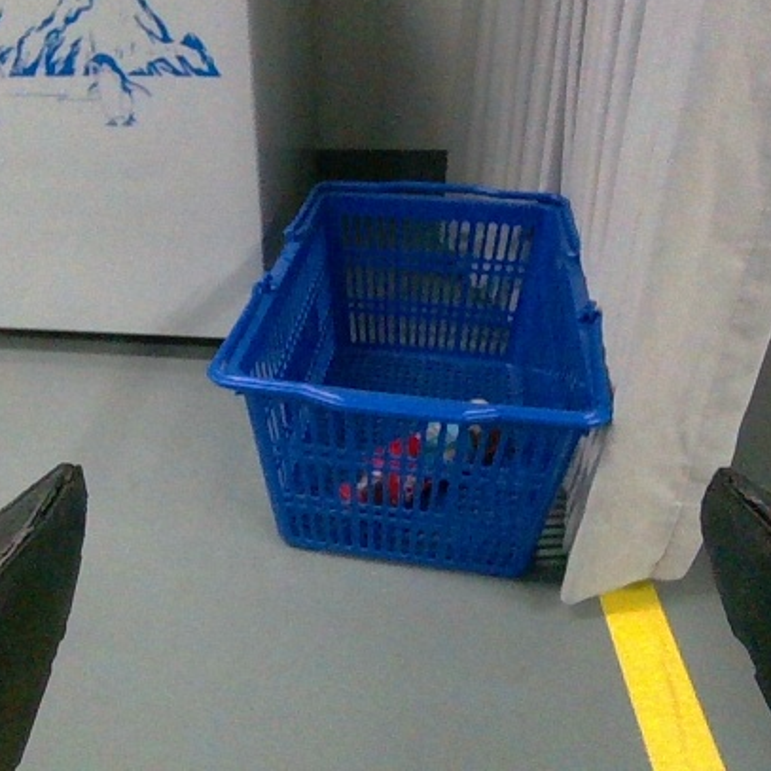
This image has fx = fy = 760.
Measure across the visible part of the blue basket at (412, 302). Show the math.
True size ≈ 31.4 cm
Edges: (220, 352), (608, 394)
Size in the image = √((608 − 220)² + (394 − 352)²) = 390 px
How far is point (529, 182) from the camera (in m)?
0.940
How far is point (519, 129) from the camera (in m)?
0.977
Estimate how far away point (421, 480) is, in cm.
65.8
